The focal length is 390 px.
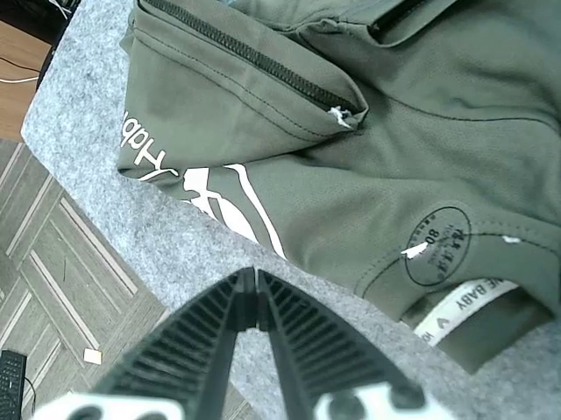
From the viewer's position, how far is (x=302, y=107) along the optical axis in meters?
0.18

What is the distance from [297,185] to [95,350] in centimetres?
122.4

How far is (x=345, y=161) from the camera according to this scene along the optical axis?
19.6 cm

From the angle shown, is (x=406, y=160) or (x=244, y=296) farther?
(x=406, y=160)

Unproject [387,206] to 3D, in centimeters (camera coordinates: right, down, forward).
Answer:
(4.5, -0.2, 16.4)

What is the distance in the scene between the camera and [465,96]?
175 mm

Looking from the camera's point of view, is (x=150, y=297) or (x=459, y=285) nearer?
(x=459, y=285)

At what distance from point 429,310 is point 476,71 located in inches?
4.11

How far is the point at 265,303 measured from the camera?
0.12 m

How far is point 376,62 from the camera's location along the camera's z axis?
191 mm

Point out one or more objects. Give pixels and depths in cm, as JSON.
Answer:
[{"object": "olive shirt", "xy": [438, 149], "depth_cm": 17.7}, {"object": "small pale scrap", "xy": [92, 354], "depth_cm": 118.8}, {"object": "striped plank floor", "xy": [53, 290], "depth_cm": 130.0}]

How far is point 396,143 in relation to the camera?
0.19 metres

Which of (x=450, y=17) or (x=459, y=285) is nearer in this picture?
(x=459, y=285)

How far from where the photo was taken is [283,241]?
0.638 feet

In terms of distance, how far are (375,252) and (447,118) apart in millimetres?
68

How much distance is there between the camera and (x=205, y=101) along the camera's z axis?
0.21 meters

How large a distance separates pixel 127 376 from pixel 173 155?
0.16 m

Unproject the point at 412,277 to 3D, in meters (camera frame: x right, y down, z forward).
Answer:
(0.053, 0.027, 0.158)
